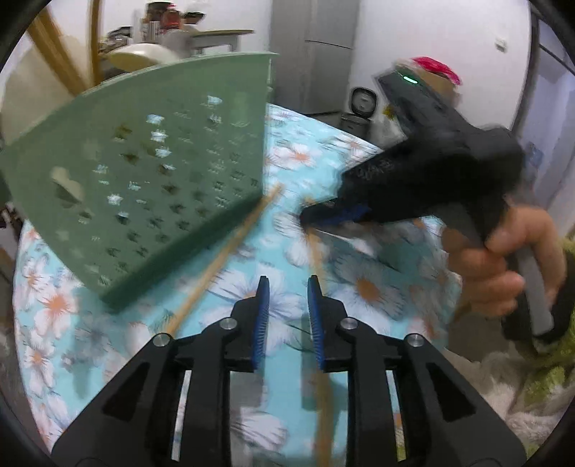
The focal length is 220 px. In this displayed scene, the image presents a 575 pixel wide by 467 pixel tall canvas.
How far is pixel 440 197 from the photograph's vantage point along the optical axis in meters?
0.098

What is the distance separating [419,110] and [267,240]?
15.1 centimetres

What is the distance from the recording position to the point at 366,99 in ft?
4.869

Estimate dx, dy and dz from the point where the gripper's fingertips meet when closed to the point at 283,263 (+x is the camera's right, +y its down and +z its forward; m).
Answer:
(-0.004, -0.008, 0.038)

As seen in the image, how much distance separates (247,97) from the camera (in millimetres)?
128

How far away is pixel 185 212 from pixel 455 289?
0.248m

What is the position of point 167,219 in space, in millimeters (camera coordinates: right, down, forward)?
(-81, -6, 133)

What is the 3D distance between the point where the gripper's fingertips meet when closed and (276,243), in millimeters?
57

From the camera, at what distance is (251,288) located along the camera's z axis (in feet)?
0.494

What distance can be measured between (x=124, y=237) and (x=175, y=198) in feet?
0.140

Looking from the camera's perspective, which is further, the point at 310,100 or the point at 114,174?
the point at 310,100

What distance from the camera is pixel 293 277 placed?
160mm

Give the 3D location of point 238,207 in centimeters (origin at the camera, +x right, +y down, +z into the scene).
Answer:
(-4.4, -1.8, 18.6)

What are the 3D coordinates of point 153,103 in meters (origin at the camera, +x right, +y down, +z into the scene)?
(-0.068, -0.063, 0.082)

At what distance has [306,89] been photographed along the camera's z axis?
169.6cm

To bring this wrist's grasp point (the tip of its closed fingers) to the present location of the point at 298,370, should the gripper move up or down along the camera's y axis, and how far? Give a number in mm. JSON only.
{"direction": "down", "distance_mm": 50}

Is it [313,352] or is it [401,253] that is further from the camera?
[401,253]

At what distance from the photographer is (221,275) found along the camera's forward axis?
155mm

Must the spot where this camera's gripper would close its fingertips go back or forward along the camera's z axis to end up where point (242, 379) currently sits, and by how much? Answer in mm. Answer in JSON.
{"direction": "back", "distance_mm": 25}

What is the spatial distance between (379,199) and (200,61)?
0.130m

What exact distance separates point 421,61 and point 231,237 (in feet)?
6.171

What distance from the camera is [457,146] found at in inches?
2.93

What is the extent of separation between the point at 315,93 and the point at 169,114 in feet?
6.849

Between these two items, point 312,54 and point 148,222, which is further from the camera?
point 312,54

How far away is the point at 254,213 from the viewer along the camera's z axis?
0.204 meters

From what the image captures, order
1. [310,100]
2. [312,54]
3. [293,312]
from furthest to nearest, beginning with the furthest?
[310,100]
[312,54]
[293,312]

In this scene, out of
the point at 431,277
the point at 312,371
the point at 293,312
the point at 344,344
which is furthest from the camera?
the point at 431,277
